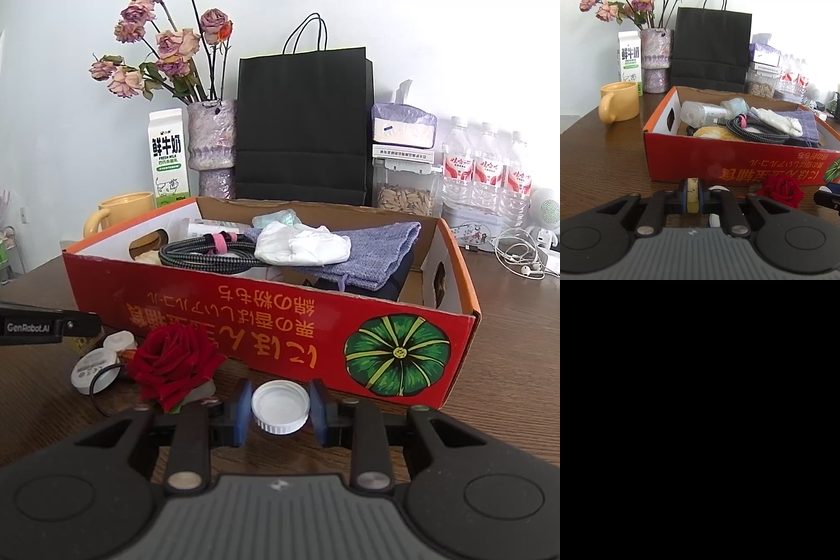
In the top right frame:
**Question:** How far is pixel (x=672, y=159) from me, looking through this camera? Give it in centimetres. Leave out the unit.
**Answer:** 17.3

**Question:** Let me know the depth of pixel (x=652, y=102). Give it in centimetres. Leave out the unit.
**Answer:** 45.7

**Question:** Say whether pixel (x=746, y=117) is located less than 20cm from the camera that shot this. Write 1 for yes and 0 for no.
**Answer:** 0

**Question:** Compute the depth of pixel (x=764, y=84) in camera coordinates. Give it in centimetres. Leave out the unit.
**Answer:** 51.7

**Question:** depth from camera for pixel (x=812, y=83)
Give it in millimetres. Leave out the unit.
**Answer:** 571

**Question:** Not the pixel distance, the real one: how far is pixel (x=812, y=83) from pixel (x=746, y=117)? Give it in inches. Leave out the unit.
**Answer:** 23.0

